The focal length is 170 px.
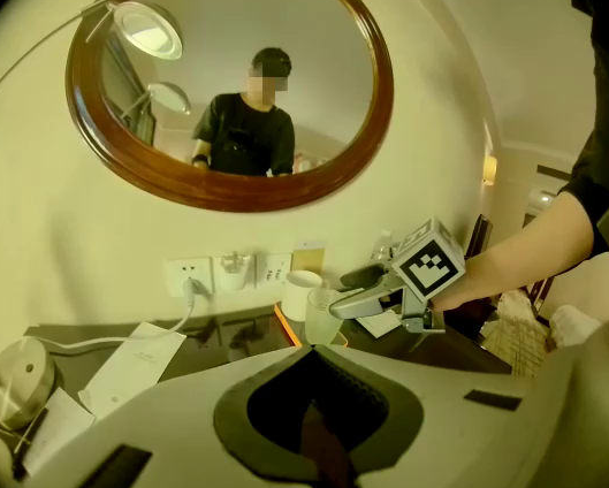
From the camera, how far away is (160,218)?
0.899ft

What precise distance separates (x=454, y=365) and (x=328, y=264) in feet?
1.398

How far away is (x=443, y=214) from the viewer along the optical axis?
2.958ft

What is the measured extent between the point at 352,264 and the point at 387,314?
20.2 centimetres

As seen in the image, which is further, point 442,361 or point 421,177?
point 421,177

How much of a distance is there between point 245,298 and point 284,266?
0.126m

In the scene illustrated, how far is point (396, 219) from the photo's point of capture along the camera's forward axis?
2.066 ft

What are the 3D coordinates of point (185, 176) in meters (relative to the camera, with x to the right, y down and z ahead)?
(-0.201, -0.117, 0.258)

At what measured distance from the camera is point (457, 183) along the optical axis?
3.051ft

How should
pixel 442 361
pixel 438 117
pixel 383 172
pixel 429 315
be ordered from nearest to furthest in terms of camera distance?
pixel 429 315 → pixel 442 361 → pixel 383 172 → pixel 438 117

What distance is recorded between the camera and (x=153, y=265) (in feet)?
0.931

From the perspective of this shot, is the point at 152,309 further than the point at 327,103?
No

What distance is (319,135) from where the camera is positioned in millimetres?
372

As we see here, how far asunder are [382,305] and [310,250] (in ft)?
0.901

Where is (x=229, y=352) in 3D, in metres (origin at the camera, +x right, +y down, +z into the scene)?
(-0.141, 0.199, 0.274)

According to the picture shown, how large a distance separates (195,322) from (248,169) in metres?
0.343

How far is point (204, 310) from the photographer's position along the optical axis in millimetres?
358

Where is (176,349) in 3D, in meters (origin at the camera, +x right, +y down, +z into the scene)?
(-0.239, 0.189, 0.247)

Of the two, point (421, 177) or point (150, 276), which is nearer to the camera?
point (150, 276)

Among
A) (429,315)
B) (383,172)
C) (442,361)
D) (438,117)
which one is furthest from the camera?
(438,117)

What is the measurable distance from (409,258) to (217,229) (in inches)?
13.31

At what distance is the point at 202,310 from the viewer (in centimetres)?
35.5

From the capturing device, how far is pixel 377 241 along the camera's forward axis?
1.967 ft
